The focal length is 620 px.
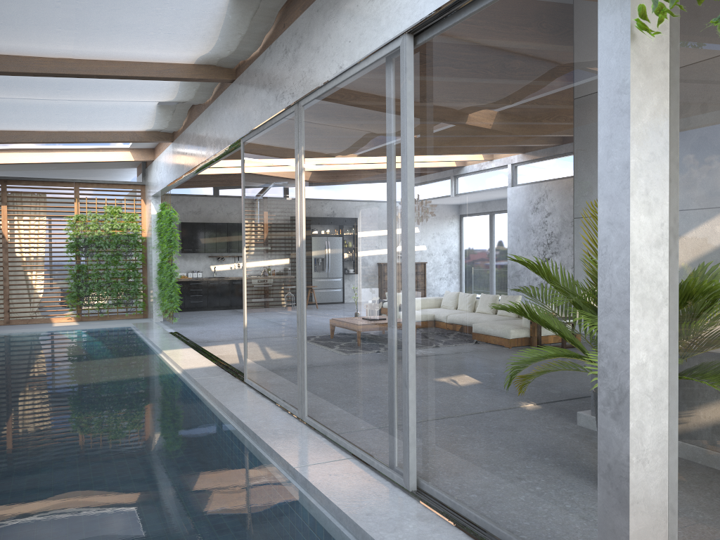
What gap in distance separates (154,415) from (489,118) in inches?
170

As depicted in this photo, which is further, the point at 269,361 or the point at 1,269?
the point at 1,269

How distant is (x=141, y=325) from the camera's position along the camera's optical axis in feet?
42.5

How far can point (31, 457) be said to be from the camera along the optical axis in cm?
465

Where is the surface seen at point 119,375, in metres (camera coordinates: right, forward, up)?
(-3.03, 7.85, -1.32)

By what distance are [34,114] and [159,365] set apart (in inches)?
158

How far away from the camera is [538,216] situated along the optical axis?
282cm

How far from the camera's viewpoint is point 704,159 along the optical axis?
8.24 ft

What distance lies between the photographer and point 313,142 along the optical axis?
5.02 m

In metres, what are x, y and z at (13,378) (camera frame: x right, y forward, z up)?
(-4.28, 7.69, -1.34)

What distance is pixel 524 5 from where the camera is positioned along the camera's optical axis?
288cm

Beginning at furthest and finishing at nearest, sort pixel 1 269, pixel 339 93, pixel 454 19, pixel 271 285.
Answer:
pixel 1 269
pixel 271 285
pixel 339 93
pixel 454 19

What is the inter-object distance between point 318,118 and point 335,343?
177 centimetres

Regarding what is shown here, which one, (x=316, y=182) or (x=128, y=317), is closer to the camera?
(x=316, y=182)

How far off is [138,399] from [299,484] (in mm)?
3126

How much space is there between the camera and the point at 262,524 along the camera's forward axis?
345 cm

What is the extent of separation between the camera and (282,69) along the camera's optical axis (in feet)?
18.5

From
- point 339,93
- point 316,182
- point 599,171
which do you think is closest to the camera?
point 599,171

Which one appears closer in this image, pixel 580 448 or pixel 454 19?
pixel 580 448

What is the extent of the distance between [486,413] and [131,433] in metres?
3.36

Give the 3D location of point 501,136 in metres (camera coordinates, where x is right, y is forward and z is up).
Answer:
(0.69, 3.04, 0.65)

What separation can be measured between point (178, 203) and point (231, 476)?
43.1 feet

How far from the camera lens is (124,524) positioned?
3.48 m
